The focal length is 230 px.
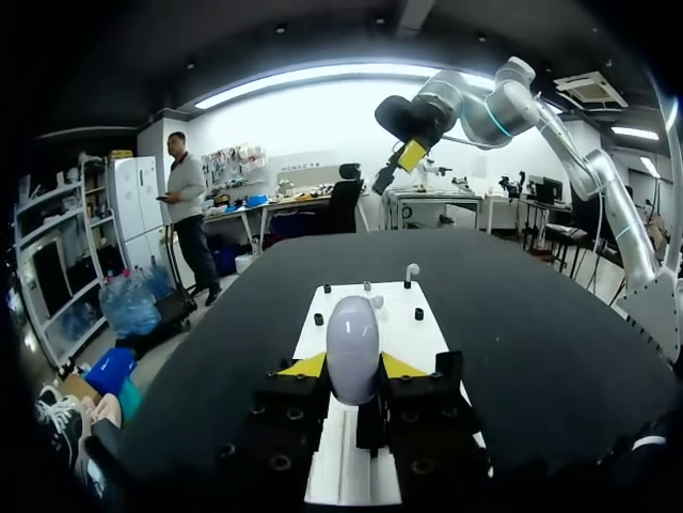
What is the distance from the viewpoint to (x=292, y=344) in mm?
244

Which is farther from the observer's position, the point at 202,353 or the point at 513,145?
the point at 513,145

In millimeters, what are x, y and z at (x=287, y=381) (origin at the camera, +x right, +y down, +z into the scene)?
(-26, 42, 74)

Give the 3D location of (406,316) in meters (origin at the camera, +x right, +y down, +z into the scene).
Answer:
(0.060, 0.058, 0.268)

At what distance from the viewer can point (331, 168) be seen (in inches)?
110.30

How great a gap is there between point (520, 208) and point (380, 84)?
2891 mm

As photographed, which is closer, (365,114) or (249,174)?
(365,114)

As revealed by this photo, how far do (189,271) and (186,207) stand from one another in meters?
1.036

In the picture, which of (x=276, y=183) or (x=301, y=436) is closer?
(x=301, y=436)

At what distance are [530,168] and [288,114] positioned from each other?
12.809ft

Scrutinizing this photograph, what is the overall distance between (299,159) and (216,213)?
4.439 ft

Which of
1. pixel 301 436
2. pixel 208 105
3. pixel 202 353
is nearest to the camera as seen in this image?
pixel 301 436

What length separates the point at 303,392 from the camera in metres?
0.068

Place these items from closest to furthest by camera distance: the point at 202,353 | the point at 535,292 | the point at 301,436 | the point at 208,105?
the point at 301,436, the point at 202,353, the point at 535,292, the point at 208,105

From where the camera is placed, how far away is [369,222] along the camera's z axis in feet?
10.348

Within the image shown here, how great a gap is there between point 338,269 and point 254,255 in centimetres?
242.7

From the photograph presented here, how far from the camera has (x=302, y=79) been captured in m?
2.254

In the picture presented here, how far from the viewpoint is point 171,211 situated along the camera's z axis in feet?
4.820

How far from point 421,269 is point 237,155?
337.4 centimetres

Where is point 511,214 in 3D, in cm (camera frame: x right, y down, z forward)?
(258.1, -91.4, 303.9)

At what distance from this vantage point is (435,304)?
301mm

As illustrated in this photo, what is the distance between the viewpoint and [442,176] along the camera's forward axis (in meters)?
2.482

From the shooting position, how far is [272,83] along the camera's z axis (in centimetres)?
206.9
